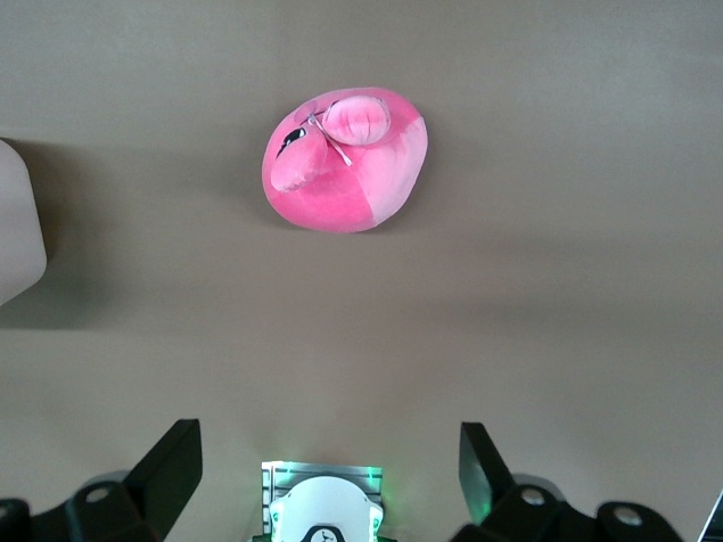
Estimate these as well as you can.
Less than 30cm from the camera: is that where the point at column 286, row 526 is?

no

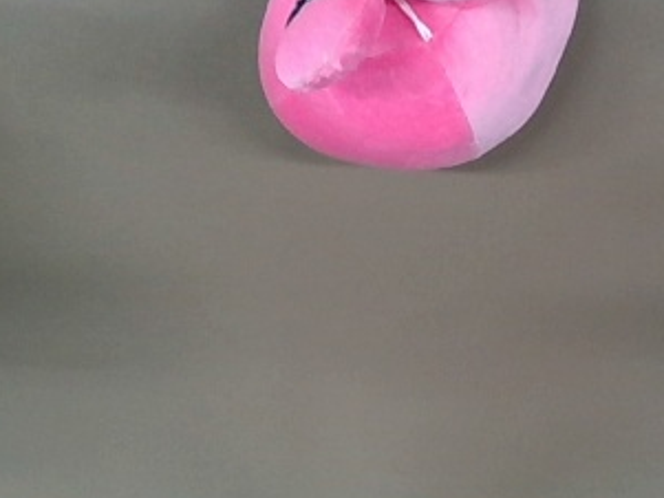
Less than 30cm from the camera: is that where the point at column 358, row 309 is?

no

